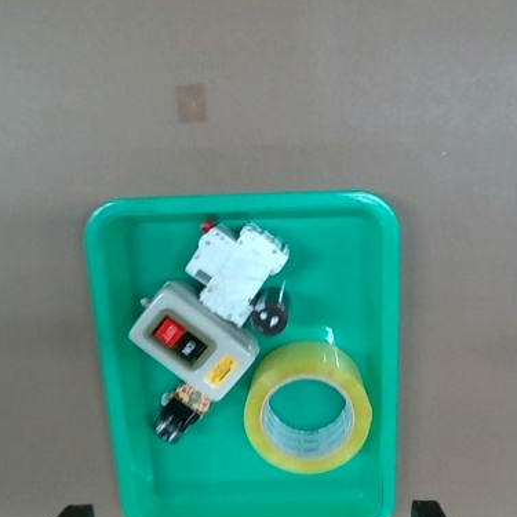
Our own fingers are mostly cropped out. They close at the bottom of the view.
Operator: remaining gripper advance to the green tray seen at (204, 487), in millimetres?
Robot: 365 millimetres
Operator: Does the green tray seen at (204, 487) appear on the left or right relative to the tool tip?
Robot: left
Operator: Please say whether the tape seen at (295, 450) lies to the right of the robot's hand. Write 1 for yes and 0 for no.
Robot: 1
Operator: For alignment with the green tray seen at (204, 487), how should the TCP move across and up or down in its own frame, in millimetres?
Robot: 77 millimetres to the left, 150 millimetres down
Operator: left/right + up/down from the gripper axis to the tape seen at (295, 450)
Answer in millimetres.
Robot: 15 millimetres to the right, 92 millimetres down
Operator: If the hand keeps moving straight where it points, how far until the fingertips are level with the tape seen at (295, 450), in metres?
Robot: 0.312 metres
